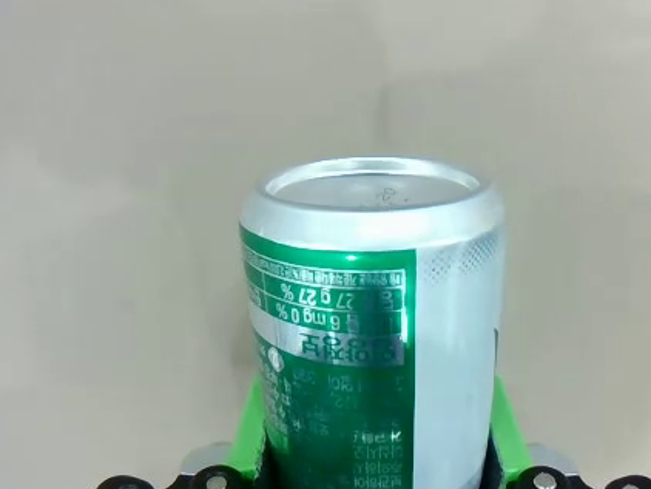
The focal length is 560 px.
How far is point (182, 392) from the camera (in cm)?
20.8
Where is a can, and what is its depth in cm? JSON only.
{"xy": [374, 253], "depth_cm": 9.0}
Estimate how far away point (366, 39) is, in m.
0.18
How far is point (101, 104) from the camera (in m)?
0.17
